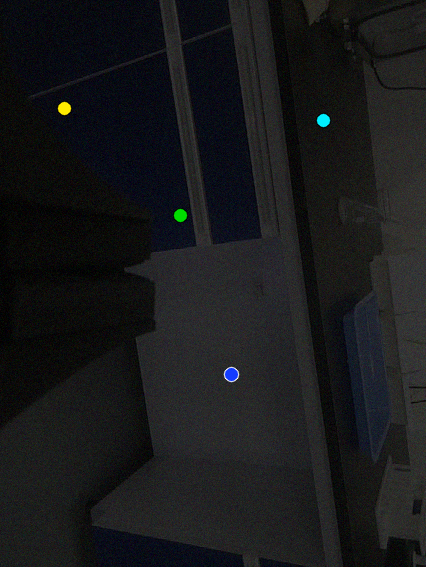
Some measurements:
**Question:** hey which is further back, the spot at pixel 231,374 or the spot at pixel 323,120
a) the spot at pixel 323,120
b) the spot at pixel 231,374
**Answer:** b

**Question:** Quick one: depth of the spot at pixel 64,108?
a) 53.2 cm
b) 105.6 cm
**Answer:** b

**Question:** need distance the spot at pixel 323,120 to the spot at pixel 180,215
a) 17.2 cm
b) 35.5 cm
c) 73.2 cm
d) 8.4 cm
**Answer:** b

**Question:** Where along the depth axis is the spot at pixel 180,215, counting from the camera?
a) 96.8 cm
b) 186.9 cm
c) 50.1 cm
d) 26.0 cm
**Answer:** a

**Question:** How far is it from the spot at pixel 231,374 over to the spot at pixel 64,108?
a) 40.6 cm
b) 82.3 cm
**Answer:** b

